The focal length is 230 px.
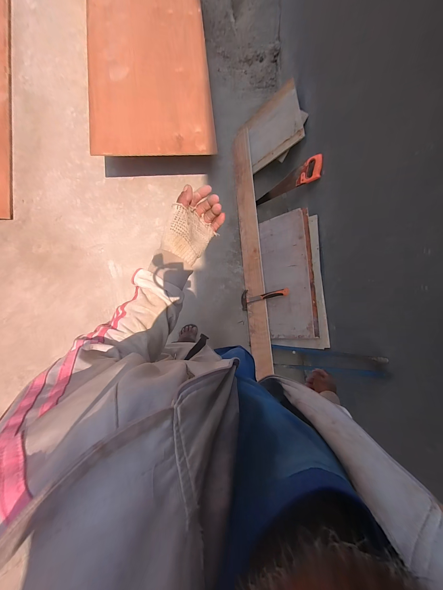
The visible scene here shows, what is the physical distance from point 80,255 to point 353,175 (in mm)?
1572

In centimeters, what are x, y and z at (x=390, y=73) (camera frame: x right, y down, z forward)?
(64.9, -84.9, 89.2)

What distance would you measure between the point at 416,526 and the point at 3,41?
2.96 meters

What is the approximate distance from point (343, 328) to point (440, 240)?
1.796 feet

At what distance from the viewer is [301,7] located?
1373 mm

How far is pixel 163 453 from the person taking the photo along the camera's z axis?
0.13 metres

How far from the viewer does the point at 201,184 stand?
1.56 meters

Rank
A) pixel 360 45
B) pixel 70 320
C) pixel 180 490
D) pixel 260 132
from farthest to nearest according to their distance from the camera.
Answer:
pixel 260 132 > pixel 70 320 > pixel 360 45 > pixel 180 490

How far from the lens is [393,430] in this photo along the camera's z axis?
2.556 feet

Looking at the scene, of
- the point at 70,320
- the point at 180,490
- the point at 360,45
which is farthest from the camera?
the point at 70,320

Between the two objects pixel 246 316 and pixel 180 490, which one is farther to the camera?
pixel 246 316

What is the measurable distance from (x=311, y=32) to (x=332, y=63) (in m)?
0.37

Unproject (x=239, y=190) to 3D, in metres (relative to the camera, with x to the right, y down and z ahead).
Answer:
(0.126, -0.706, 1.574)

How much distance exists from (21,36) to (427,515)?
303.6 cm

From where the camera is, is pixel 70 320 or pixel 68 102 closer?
pixel 70 320

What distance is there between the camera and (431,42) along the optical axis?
76.9cm

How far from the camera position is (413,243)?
0.76 meters

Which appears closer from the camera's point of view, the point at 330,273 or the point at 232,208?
the point at 330,273

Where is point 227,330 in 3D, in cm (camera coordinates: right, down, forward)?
(4.0, 22.4, 144.9)

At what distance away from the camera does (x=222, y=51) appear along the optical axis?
1827mm

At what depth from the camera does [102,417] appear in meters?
0.14

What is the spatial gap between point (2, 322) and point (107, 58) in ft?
5.48

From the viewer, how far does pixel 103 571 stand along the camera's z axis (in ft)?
0.31
